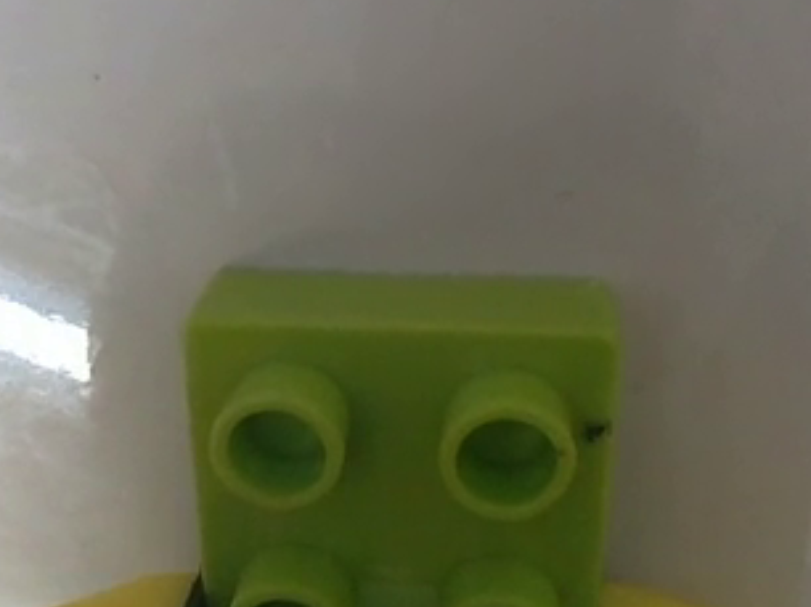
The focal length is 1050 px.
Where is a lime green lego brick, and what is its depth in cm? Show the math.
Pixel: (401, 433)
Edges: (205, 580), (600, 580)
Size in pixels = 600 - 205 = 395 px
Physical size: about 3.1 cm
Distance = focal length * physical size / size in pixels = 1050 * 3.1 / 395 = 8.2 cm
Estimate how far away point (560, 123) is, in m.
0.076
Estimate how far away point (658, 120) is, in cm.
7.5
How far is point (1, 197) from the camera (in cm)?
8.3
